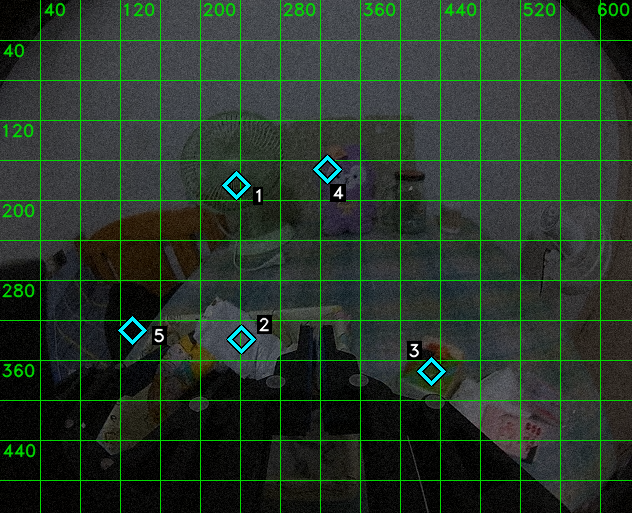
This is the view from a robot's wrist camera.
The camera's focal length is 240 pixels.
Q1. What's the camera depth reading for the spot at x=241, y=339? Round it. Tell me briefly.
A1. Close to 0.13 m.

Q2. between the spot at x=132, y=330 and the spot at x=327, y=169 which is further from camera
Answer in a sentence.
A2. It's the spot at x=132, y=330.

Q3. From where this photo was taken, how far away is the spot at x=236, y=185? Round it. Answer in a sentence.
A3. That's 0.43 m.

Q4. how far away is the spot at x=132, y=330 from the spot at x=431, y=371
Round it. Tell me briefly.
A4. Around 0.83 m.

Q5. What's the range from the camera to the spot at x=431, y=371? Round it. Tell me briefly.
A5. 0.21 m, roughly.

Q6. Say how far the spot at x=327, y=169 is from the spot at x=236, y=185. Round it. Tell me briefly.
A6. Straight line: 0.22 m.

